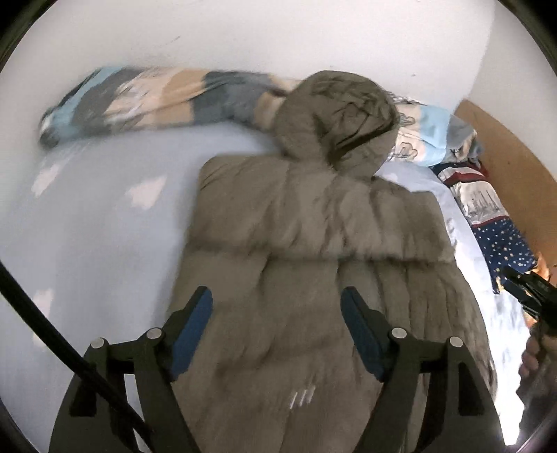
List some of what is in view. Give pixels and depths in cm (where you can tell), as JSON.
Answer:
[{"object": "black cable", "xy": [52, 338]}, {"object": "patchwork quilt", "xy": [167, 101], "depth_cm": 44.5}, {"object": "white wall", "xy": [278, 34]}, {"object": "pale blue bed sheet", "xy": [97, 223], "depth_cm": 26.9}, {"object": "large olive-brown hooded puffer jacket", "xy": [313, 243], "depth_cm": 27.3}]

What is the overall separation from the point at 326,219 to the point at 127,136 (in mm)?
566

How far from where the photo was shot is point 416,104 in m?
0.559

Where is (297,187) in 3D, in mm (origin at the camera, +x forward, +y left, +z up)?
(311, -30, 67)

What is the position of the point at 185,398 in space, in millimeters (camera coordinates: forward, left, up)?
(141, 86, -151)

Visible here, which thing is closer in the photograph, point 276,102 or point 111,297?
point 111,297

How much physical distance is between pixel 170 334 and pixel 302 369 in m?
0.161

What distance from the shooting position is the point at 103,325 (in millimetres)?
184

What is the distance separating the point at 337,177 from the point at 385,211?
0.350ft

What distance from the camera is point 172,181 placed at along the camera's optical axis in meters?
0.363

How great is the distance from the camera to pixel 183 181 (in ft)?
1.206

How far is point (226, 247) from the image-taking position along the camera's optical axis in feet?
0.818

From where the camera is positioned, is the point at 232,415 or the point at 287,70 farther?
the point at 287,70

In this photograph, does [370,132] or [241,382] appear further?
[370,132]

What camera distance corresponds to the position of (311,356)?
19.2 cm

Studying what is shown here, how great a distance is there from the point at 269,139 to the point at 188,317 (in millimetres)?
526

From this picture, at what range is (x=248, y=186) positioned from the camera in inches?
11.42

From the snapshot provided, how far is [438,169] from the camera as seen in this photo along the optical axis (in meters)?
0.661
